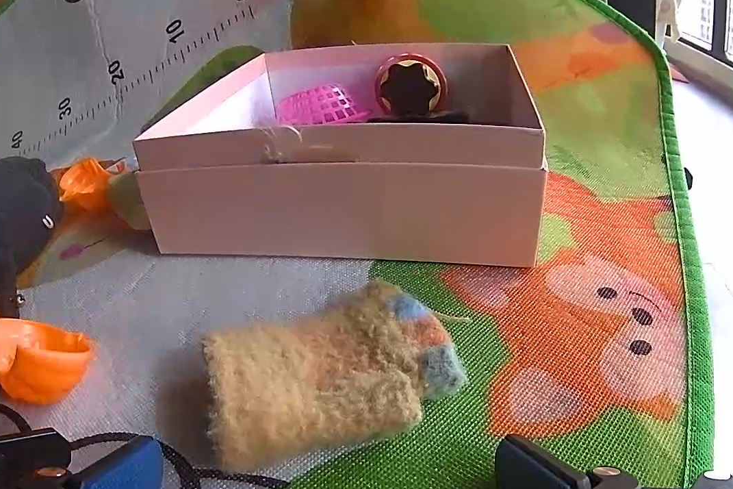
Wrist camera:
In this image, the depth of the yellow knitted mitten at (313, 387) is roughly 16cm.
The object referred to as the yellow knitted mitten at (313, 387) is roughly 9cm long.
